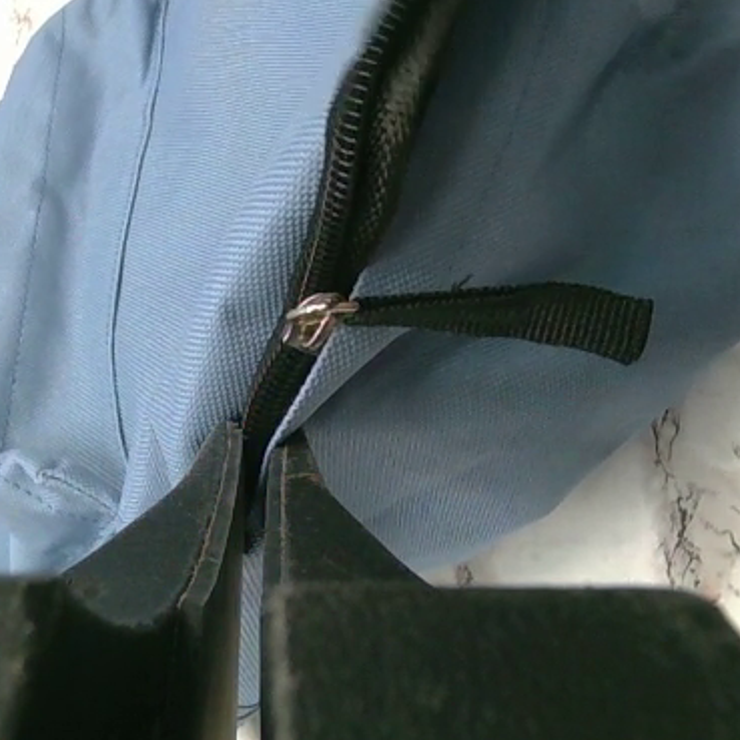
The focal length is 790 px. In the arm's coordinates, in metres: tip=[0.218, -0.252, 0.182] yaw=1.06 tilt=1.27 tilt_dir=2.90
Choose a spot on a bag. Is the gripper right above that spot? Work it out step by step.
Bag: pixel (185, 247)
Where the gripper would land: (354, 462)
Error right in the picture ≈ -0.040 m
Error up in the picture ≈ 0.058 m
Picture right, in the arm's axes = (cos(yaw), sin(yaw)) = (cos(1.06), sin(1.06)) = (0.489, 0.872)
Picture up, in the arm's axes = (-sin(yaw), cos(yaw)) = (-0.872, 0.489)
Move = error right × picture right + error up × picture up = -0.040 × (0.489, 0.872) + 0.058 × (-0.872, 0.489) = (-0.070, -0.007) m
Goal = tip + move = (0.218, -0.252) + (-0.070, -0.007) = (0.148, -0.259) m
Length of the move = √((-0.070)² + (-0.007)²) = 0.070 m
Lined up (within 0.02 m)? 0.070 ≥ 0.02, so no
